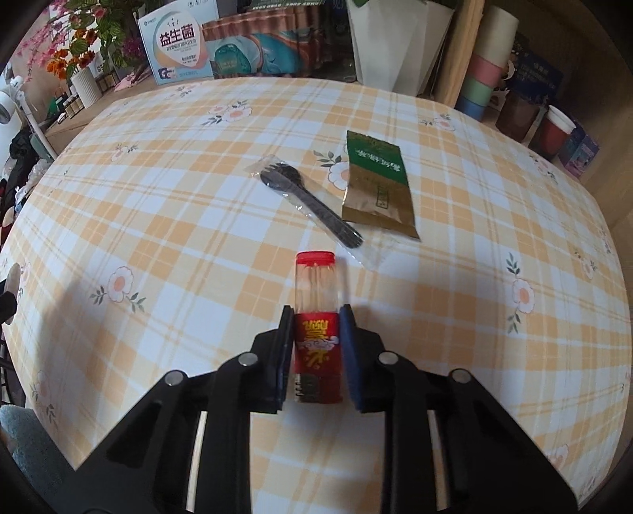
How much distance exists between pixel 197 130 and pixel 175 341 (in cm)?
23.7

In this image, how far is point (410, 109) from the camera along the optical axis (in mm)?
267

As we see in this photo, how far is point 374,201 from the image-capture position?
165 millimetres

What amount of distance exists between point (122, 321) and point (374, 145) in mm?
252

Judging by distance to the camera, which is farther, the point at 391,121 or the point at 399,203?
the point at 391,121

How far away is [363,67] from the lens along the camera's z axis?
31.1 centimetres

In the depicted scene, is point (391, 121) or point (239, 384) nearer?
point (239, 384)

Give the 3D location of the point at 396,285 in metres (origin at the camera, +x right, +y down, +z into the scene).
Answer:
(0.050, 0.020, 0.148)

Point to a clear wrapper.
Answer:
(309,202)

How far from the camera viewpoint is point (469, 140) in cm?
24.2

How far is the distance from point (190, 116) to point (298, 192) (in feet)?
0.735

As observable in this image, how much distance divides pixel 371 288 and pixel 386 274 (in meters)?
0.015

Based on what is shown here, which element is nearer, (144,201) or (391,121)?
(144,201)

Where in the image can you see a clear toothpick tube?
(317, 293)

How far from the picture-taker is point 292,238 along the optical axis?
0.164 m

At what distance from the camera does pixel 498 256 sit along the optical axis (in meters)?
0.159

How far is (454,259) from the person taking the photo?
157 millimetres

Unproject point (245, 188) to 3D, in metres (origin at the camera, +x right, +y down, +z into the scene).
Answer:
(-0.058, -0.053, 0.187)

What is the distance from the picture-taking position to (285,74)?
32.5 centimetres
